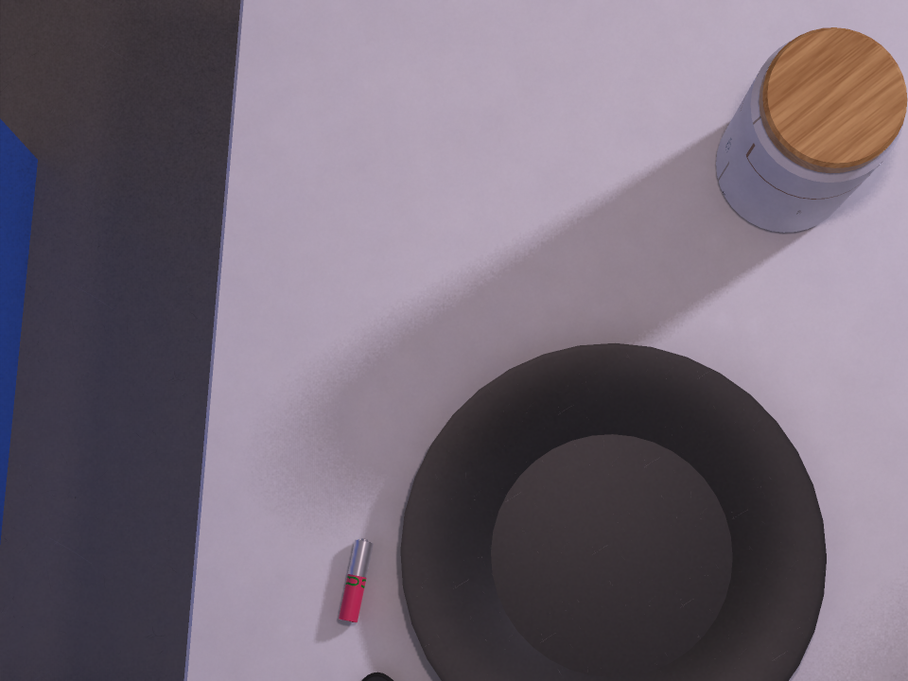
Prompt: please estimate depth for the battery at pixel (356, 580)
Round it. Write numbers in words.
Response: One hundred three centimetres.

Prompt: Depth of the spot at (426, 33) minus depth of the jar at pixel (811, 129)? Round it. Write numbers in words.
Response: Sixteen centimetres.

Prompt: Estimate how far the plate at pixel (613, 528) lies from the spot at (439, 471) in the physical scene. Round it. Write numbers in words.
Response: Ten centimetres.

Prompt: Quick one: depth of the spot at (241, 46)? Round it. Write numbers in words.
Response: One hundred eight centimetres.

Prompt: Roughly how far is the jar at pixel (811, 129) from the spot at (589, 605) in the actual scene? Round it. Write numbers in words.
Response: Twenty-nine centimetres.

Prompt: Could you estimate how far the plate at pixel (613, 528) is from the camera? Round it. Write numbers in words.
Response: One hundred four centimetres.

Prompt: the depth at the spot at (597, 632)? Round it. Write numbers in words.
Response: One hundred three centimetres.

